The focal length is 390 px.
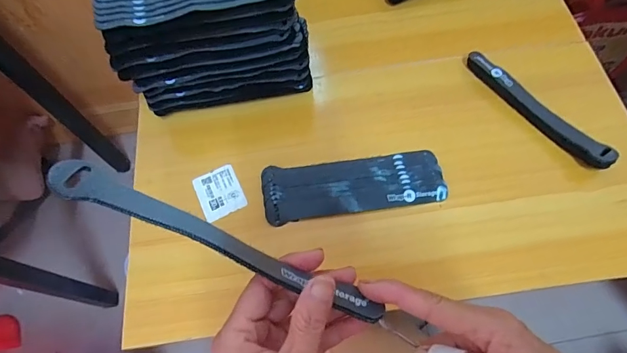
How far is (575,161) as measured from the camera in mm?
447

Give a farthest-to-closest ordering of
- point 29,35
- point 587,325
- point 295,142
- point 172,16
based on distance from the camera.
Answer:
point 587,325 > point 29,35 > point 295,142 > point 172,16

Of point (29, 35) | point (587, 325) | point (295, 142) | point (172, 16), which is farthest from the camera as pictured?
point (587, 325)

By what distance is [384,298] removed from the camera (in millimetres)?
231

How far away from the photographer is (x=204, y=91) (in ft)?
1.543

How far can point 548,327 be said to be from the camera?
0.875 m

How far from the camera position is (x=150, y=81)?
446mm

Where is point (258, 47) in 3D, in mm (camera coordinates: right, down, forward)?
(-61, -143, 432)

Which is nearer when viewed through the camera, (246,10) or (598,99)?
(246,10)

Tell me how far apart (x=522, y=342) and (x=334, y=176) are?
0.886 feet

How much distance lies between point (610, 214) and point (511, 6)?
1.014 ft

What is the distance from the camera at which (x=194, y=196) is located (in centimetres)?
45.7

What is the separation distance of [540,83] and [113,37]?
21.04 inches

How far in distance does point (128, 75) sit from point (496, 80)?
432 millimetres

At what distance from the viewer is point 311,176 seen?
0.449m

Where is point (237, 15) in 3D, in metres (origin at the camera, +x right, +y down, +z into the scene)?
(-0.078, -0.165, 0.400)

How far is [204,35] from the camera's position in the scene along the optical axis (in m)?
0.414

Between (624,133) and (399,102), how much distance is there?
10.71 inches

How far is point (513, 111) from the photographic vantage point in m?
0.475

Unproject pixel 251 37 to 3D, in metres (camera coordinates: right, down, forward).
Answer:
(-0.067, -0.151, 0.422)

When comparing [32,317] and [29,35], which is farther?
[32,317]

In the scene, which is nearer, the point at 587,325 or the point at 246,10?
the point at 246,10

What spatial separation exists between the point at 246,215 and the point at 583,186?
14.76 inches
